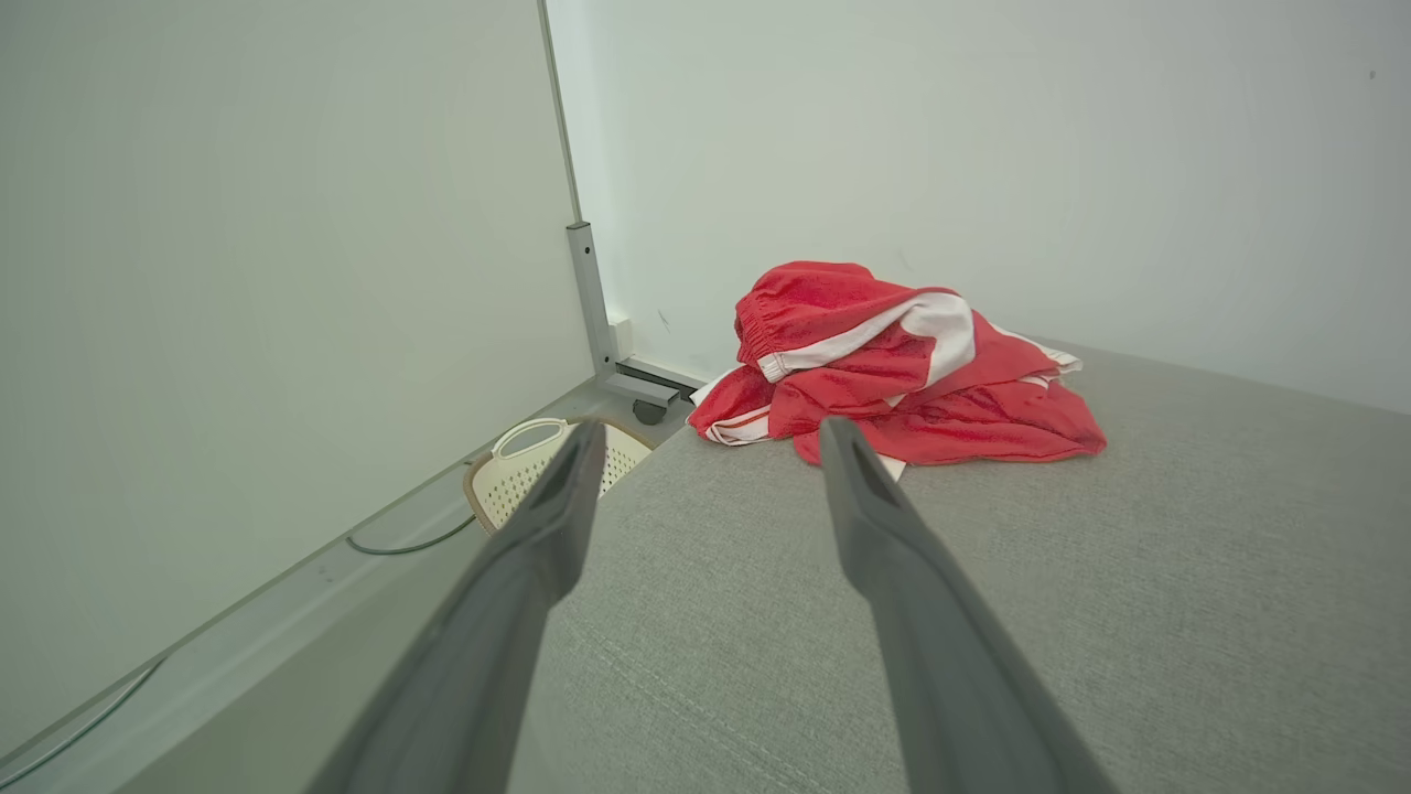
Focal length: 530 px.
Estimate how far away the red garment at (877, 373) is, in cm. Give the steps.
Real size ≈ 24.8 cm
Edge pixels: (741, 343), (1096, 422)
Size in pixels = √((1096 - 741)² + (422 - 343)²) = 364 px
Distance from the camera = focal length × real size / size in pixels = 530 × 24.8 / 364 = 36.1 cm
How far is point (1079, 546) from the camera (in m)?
0.294
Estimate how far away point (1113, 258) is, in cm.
59.3
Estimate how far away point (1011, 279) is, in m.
0.663
